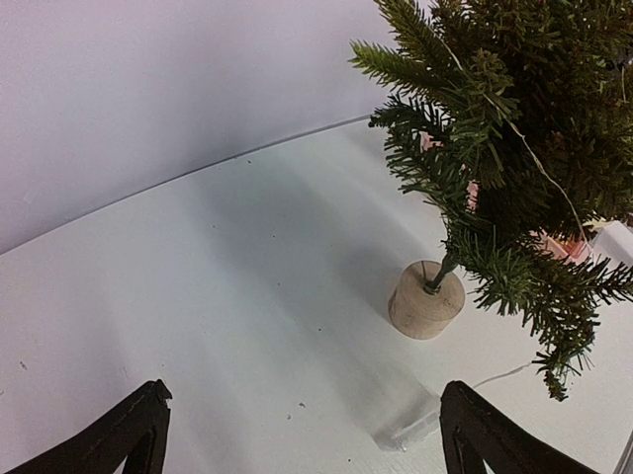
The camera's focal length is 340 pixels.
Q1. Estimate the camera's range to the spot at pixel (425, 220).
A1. 46.2 cm.

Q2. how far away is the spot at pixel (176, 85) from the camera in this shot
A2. 40.6 cm.

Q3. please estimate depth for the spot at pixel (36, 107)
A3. 29.7 cm.

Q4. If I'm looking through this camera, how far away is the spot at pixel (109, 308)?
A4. 33.3 cm.

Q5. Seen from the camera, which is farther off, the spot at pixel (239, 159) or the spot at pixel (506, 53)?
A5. The spot at pixel (239, 159).

